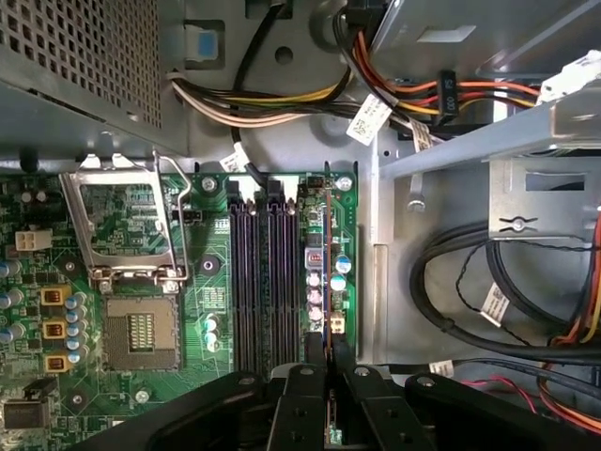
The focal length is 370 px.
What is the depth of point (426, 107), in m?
0.172
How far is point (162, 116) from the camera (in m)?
0.167
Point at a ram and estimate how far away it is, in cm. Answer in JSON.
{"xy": [327, 268], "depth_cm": 19.5}
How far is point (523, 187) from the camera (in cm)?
15.8
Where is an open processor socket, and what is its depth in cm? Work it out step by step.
Position in the image: (141, 323)
Edges: (104, 333), (178, 333)
Span in the image = 178 - 104 = 74 px
Actual span ~ 4.0 cm
Depth = focal length * actual span / span in the image = 370 * 4.0 / 74 = 20.0 cm
